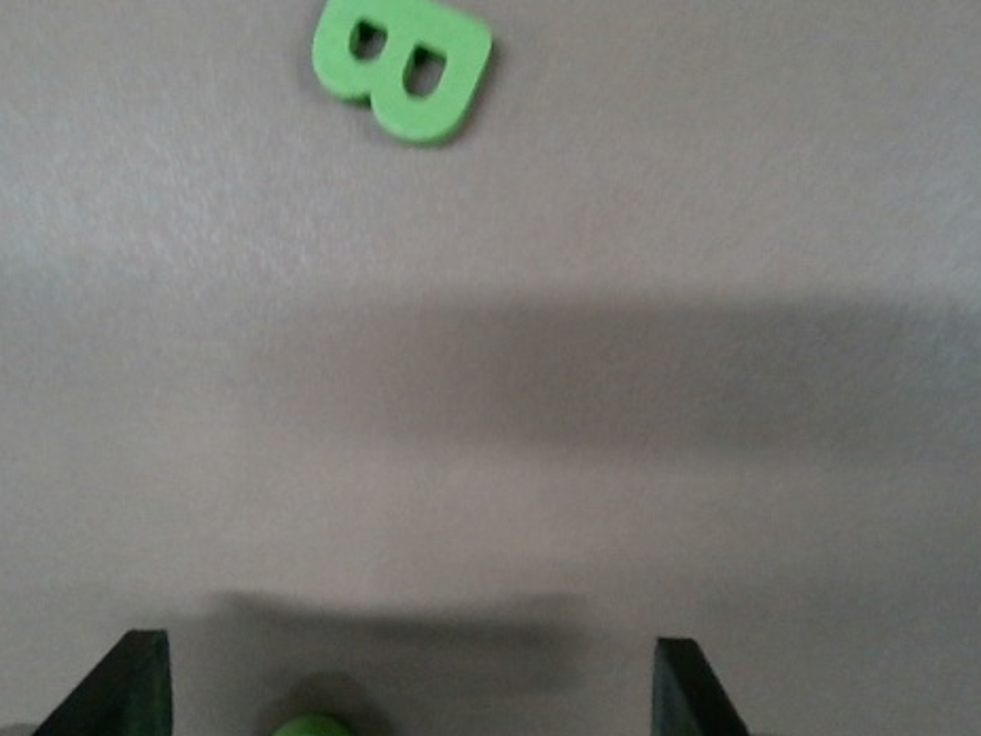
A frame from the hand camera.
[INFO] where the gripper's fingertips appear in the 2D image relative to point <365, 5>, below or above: Below.
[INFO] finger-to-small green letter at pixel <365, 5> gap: 129mm.
